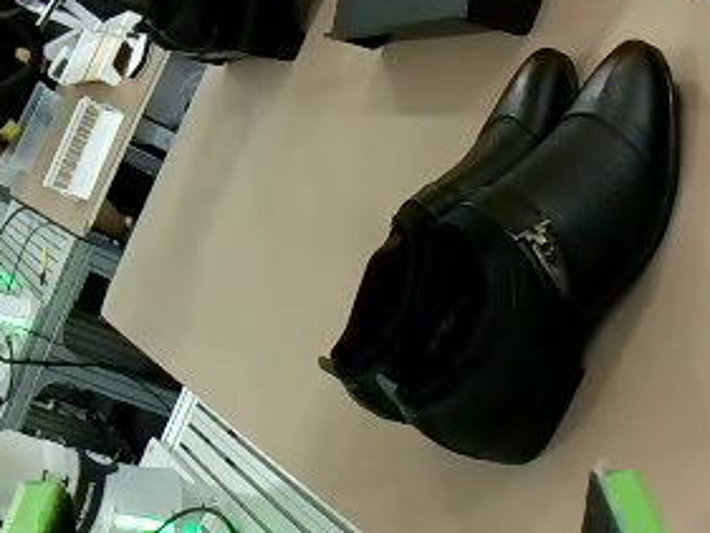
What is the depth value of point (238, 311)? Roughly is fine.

approx. 90 cm

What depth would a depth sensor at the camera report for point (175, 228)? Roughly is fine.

approx. 114 cm

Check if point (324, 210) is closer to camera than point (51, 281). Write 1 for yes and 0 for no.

1

